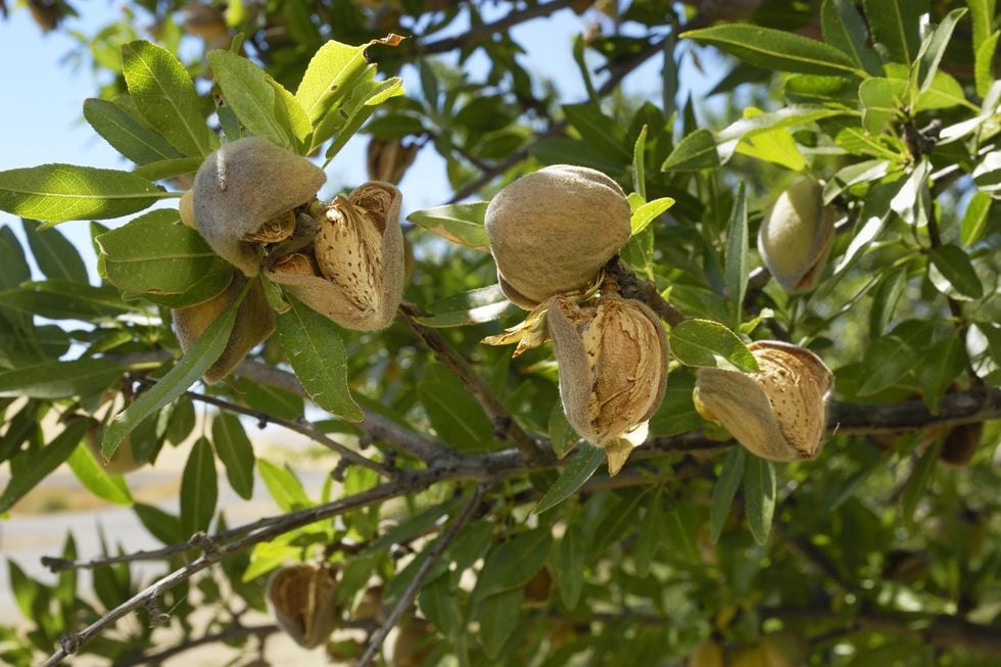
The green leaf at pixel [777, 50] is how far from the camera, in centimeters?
42.7 cm
